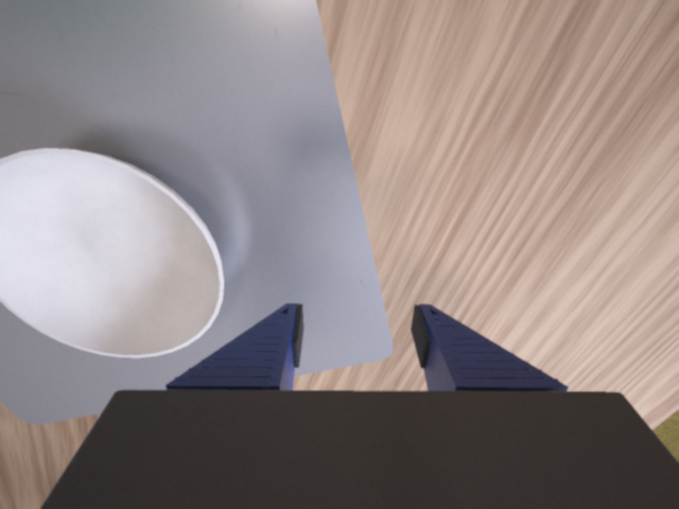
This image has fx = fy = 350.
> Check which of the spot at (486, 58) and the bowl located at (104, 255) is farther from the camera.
That's the bowl located at (104, 255).
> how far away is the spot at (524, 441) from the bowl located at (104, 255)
Estimated: 13.0 in.
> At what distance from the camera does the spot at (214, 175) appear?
Approximately 10.7 in.
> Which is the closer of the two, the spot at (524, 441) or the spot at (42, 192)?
the spot at (524, 441)
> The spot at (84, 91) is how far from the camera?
That's 9.5 in.
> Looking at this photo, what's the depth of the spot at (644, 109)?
The depth is 10.1 in.
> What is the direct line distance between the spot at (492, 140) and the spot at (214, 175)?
It's about 8.4 in.
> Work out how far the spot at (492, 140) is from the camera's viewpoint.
10.4 in.
